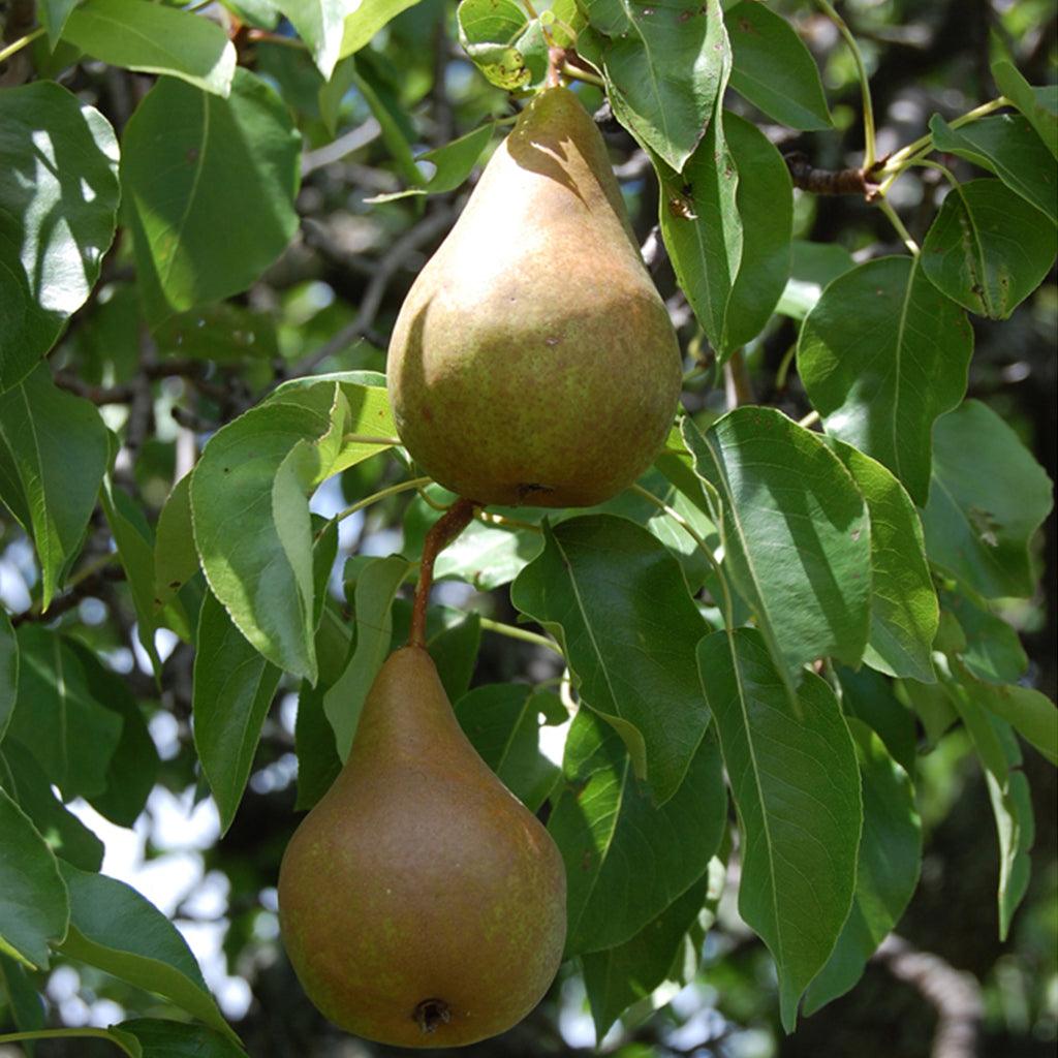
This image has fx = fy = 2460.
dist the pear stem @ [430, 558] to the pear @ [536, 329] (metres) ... 0.08
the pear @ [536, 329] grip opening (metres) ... 0.06
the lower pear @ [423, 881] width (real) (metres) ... 0.07
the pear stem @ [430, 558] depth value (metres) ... 0.61
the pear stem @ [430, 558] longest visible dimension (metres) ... 0.04
